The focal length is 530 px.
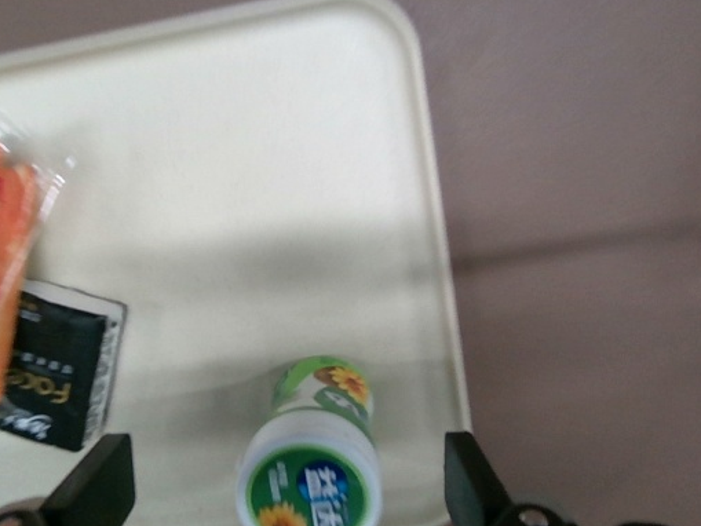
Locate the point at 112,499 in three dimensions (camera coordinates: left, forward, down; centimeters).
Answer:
(5.7, 12.4, 5.6)

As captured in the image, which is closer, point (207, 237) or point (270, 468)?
point (270, 468)

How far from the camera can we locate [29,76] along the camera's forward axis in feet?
0.818

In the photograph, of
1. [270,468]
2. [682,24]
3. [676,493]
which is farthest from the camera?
[676,493]

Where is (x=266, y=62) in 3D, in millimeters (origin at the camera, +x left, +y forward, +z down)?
(40, 246, -94)

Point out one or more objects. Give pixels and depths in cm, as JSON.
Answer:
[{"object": "beige tray", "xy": [237, 171], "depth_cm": 25.6}, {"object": "green gum", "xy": [310, 479], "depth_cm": 18.8}]

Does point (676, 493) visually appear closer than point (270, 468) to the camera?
No

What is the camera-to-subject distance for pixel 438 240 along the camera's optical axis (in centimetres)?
25.9

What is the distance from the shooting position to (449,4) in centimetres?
24.2

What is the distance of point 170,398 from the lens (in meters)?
0.278

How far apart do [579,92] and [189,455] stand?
0.878ft

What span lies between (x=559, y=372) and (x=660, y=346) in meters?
0.050

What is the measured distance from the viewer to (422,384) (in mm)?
272

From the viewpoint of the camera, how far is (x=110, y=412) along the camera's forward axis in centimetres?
28.0

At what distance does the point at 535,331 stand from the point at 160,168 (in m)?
0.202

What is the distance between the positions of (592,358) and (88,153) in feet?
0.889

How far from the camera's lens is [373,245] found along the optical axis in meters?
0.261

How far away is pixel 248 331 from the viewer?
0.270 metres
